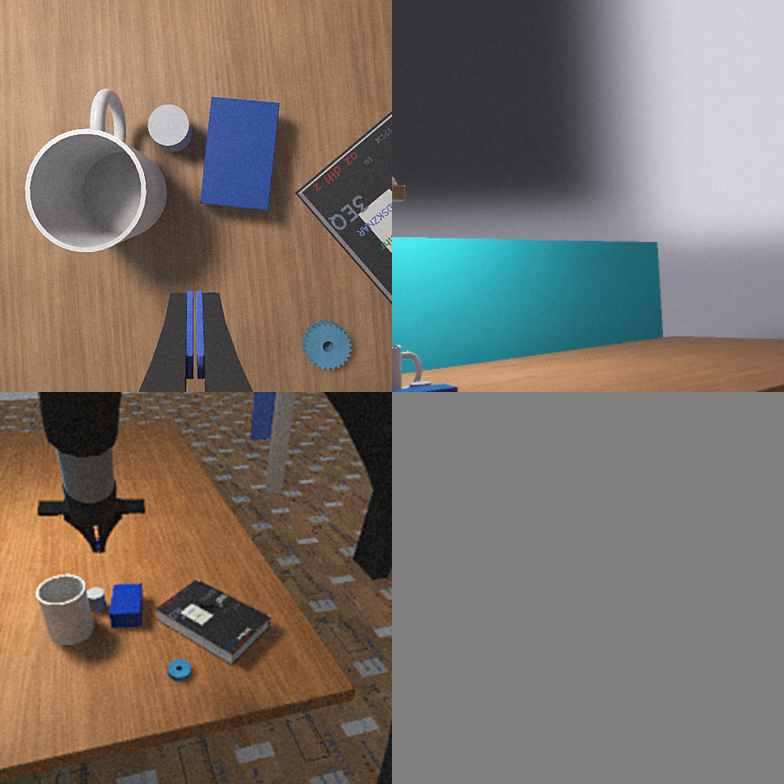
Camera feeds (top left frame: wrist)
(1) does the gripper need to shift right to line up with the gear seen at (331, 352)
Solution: yes
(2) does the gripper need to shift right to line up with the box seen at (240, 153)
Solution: yes
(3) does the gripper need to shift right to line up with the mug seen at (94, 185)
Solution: no
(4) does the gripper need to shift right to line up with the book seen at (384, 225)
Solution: yes
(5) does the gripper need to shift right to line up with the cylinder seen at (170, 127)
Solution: no
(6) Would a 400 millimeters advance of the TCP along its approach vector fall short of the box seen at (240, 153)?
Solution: no
